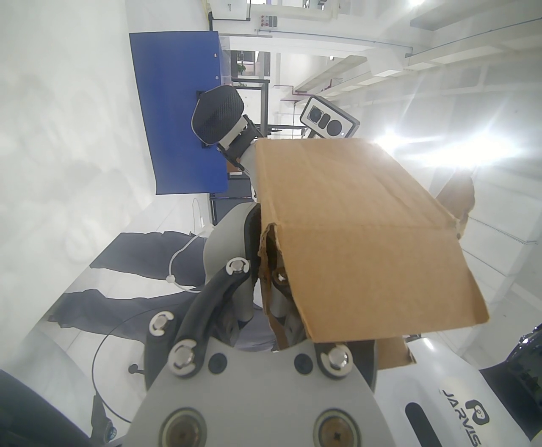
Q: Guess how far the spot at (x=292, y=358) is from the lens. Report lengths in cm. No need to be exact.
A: Roughly 6 centimetres.
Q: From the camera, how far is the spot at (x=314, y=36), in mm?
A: Roughly 4282 millimetres.
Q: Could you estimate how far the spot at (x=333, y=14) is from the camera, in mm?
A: Roughly 4130 millimetres.
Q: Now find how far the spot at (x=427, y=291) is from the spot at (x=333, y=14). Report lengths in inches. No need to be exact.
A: Roughly 249 inches.
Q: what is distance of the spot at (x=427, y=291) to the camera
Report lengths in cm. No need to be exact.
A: Roughly 7 centimetres.
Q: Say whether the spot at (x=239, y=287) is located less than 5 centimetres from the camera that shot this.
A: No.
